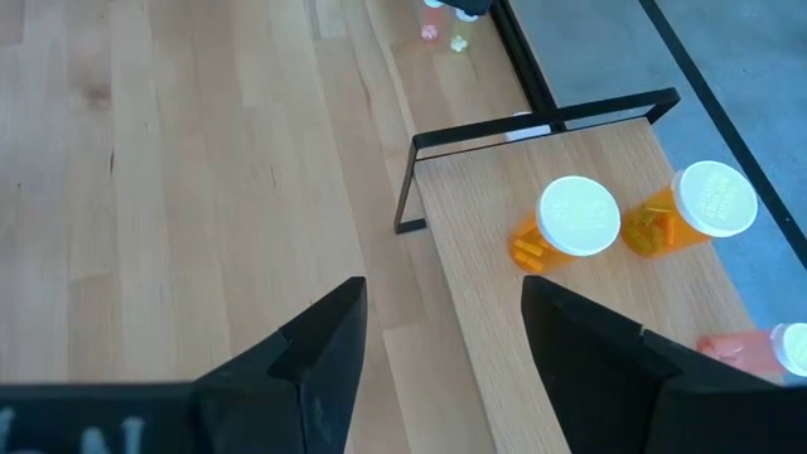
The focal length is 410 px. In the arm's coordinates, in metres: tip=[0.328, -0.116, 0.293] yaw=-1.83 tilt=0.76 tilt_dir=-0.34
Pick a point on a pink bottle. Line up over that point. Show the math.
Pink bottle: at (763, 352)
Spot straight below the gripper: (391, 364)
Gap right in the image ≈ 0.204 m
Gap up in the image ≈ -0.004 m
Image right, in the arm's axes = (cos(yaw), sin(yaw)) = (cos(-1.83), sin(-1.83)) = (-0.256, -0.967)
Image up, in the arm's axes = (-sin(yaw), cos(yaw)) = (0.967, -0.256)
Move = gap right × image right + gap up × image up = 0.204 × (-0.256, -0.967) + (-0.004) × (0.967, -0.256) = (-0.056, -0.196) m
New position = tip + move = (0.328, -0.116) + (-0.056, -0.196) = (0.272, -0.312) m
Distance to move = √((-0.056)² + (-0.196)²) = 0.204 m
Lined up before the move (within 0.02 m)? 0.204 ≥ 0.02, so no
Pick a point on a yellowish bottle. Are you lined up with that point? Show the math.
Yellowish bottle: at (568, 232)
Spot straight below the gripper: (391, 364)
Gap right in the image ≈ 0.087 m
Gap up in the image ≈ 0.056 m
Image right, in the arm's axes = (cos(yaw), sin(yaw)) = (cos(-1.83), sin(-1.83)) = (-0.256, -0.967)
Image up, in the arm's axes = (-sin(yaw), cos(yaw)) = (0.967, -0.256)
Move = gap right × image right + gap up × image up = 0.087 × (-0.256, -0.967) + 0.056 × (0.967, -0.256) = (0.032, -0.098) m
New position = tip + move = (0.328, -0.116) + (0.032, -0.098) = (0.360, -0.214) m
Distance to move = √(0.032² + (-0.098)²) = 0.103 m
Lined up (within 0.02 m)? 0.103 ≥ 0.02, so no
